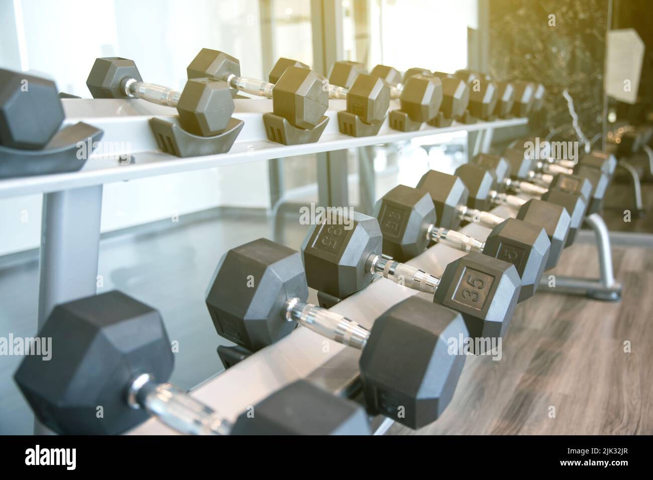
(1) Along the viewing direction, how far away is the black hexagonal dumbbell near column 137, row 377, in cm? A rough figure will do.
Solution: around 87 centimetres
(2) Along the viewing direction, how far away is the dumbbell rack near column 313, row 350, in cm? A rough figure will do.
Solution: around 103 centimetres
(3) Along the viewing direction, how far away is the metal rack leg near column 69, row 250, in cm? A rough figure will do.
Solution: around 99 centimetres
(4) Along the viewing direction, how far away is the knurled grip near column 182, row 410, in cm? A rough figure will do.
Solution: around 85 centimetres
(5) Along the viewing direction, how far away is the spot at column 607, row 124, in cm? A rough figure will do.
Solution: around 384 centimetres
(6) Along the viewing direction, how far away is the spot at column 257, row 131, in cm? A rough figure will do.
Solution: around 124 centimetres
